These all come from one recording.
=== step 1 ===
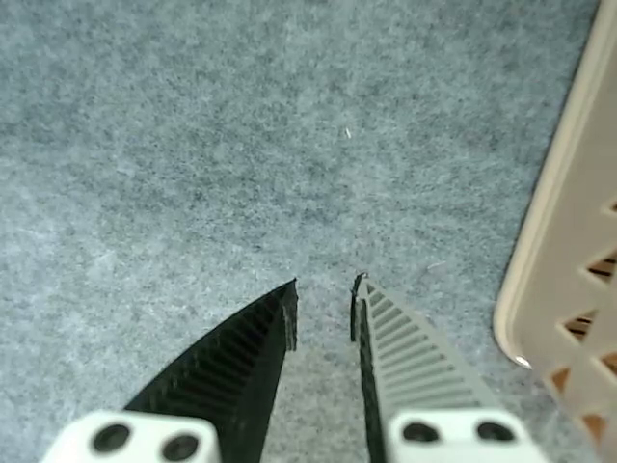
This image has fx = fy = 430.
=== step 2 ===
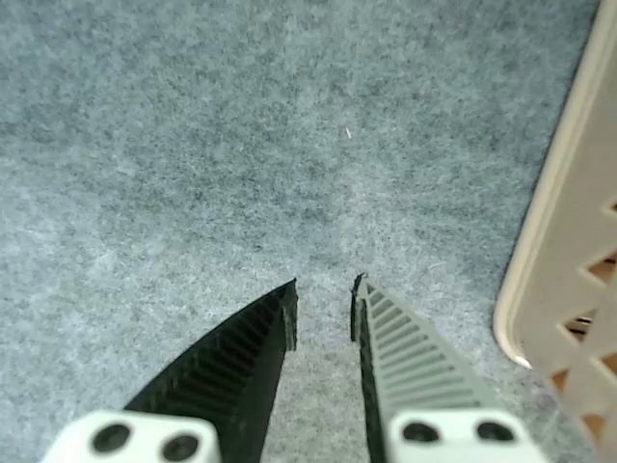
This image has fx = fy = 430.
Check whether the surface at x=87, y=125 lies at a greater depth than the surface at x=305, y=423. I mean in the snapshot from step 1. No.
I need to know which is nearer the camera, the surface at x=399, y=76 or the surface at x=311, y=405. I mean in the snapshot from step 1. Of the surface at x=399, y=76 and the surface at x=311, y=405, the shallower in depth is the surface at x=399, y=76.
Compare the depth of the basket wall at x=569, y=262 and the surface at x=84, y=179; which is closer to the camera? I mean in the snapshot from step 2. Of the surface at x=84, y=179 and the basket wall at x=569, y=262, the one nearer the lens is the basket wall at x=569, y=262.
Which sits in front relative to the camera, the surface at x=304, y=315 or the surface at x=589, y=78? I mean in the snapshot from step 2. Looking at the surface at x=304, y=315 and the surface at x=589, y=78, what sits nearer the lens is the surface at x=589, y=78.
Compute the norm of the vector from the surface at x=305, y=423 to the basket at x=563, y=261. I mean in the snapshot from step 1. A straight line from the surface at x=305, y=423 to the basket at x=563, y=261 would be 9.5 cm long.
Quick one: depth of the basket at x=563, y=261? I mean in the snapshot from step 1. Looking through the camera, the basket at x=563, y=261 is about 11.0 cm away.
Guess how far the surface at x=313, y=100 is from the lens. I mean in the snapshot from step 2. From the look of it, the surface at x=313, y=100 is 11.9 cm from the camera.
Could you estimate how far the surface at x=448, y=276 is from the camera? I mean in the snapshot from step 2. The z-distance from the camera to the surface at x=448, y=276 is 13.2 cm.
